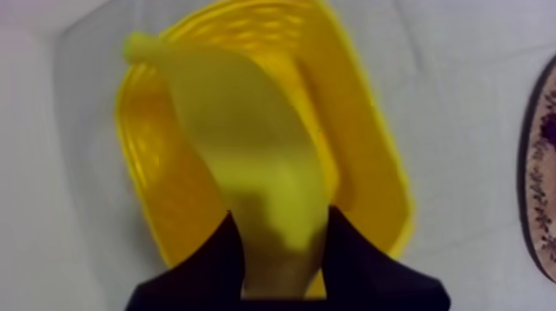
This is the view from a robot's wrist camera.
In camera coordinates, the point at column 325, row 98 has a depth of 0.30 m.
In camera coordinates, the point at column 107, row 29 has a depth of 0.36 m.
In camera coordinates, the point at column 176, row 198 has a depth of 0.28 m.
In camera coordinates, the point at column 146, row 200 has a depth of 0.24 m.
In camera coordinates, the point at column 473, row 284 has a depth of 0.30 m.
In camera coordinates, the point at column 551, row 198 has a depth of 0.27 m.
